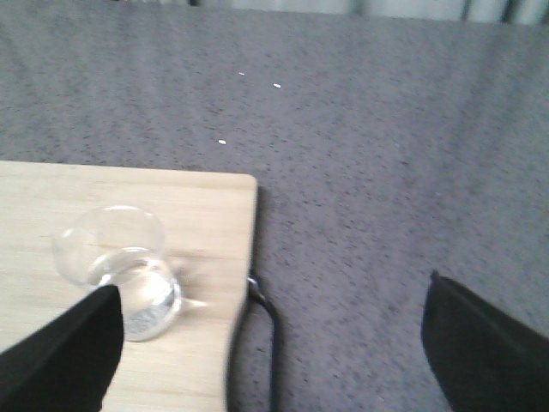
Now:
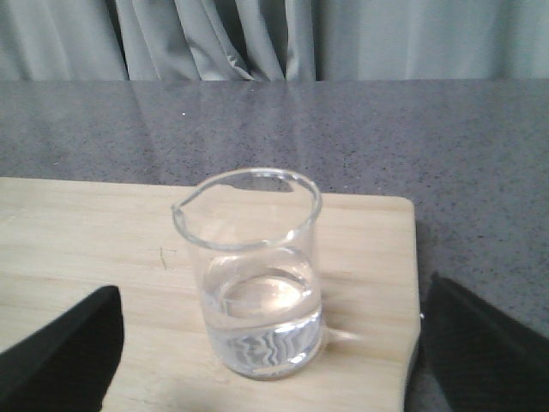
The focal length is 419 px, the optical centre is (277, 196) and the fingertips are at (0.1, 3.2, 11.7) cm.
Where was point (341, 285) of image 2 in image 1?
[196, 262]
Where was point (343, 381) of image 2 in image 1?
[192, 336]
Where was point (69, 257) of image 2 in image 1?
out of view
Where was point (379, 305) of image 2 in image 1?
[220, 277]
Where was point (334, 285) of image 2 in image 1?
[191, 262]
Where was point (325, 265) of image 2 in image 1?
[185, 245]
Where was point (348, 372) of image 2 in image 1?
[196, 329]
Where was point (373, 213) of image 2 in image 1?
[224, 193]
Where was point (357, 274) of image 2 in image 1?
[207, 251]
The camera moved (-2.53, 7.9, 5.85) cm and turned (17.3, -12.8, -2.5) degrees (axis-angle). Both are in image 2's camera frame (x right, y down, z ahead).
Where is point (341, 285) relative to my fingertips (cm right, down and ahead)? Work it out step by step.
Match in image 1: (196, 262)
Lens distortion: small
Without the rotation = (196, 262) rotated by (-17.3, 12.8, 2.5) degrees = (282, 398)
Parallax in y = 398 − 285 = 113 px
Pixels from centre = 398 − 196 = 202 px
Depth = (focal length × move down − pixels from centre × move ahead) / parallax = (419 × 7.9 − 202 × 5.85) / 113 = (3310.1 − 1181.7) / 113 = 2128.4 / 113 = 18.8 cm
Right of the camera = (x − centre x) × depth / focal length = (341 − 277) × 18.8 / 419 = 2.9 cm
Down from the camera = (y − centre y) × depth / focal length = (285 − 196) × 18.8 / 419 = 4.0 cm
From the fingertips = (right, down, depth) − fingertips = (2.9, 4.0, 18.8) − (0.1, 3.2, 11.7) = (2.8, 0.8, 7.1) cm
Would closing now pinch that exact spot? no
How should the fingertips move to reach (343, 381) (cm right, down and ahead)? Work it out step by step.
Match in image 1: (192, 336)
Lens distortion: small
Without the rotation = (192, 336) rotated by (-17.3, 12.8, 2.5) degrees = (272, 490)
Parallax in y = 490 − 381 = 109 px
Pixels from centre = 490 − 196 = 294 px
Depth = (focal length × move down − pixels from centre × move ahead) / parallax = (419 × 7.9 − 294 × 5.85) / 109 = (3310.1 − 1719.9) / 109 = 1590.2 / 109 = 14.6 cm
Right of the camera = (x − centre x) × depth / focal length = (343 − 277) × 14.6 / 419 = 2.3 cm
Down from the camera = (y − centre y) × depth / focal length = (381 − 196) × 14.6 / 419 = 6.4 cm
From the fingertips = (right, down, depth) − fingertips = (2.3, 6.4, 14.6) − (0.1, 3.2, 11.7) = (2.2, 3.2, 2.9) cm
Would closing now pinch that exact spot? no
